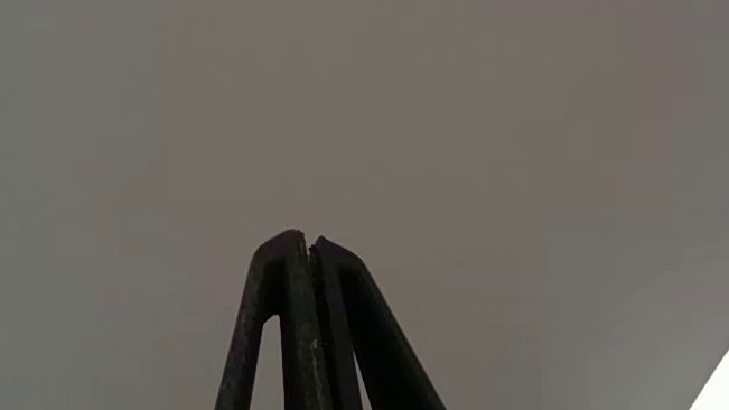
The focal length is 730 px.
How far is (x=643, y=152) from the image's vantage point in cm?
53.9

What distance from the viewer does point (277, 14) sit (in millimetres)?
459

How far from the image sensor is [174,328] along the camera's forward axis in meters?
0.596

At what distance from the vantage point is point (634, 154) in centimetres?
54.0

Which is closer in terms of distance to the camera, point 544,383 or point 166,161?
point 166,161

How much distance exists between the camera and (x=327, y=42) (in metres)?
0.472

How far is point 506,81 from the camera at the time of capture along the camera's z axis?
0.499 metres

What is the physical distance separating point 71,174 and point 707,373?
1.857 feet

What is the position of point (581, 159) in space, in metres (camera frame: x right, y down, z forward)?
(0.148, -0.029, 0.538)

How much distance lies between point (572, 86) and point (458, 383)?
0.935 ft

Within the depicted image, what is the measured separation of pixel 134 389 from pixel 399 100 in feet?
1.180

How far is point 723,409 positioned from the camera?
1132 mm

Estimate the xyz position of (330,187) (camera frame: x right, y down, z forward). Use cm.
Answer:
(-2.5, -1.2, 53.2)

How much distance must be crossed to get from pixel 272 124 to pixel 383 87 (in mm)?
78

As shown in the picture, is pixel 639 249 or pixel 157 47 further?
pixel 639 249

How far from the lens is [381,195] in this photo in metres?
0.539

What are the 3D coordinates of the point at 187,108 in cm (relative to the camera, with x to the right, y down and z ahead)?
(-11.9, -6.5, 48.7)

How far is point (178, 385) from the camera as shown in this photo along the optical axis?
0.636 metres

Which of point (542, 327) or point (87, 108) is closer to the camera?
point (87, 108)

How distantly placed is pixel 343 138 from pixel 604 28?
17.3 centimetres

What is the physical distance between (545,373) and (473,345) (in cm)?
7.8
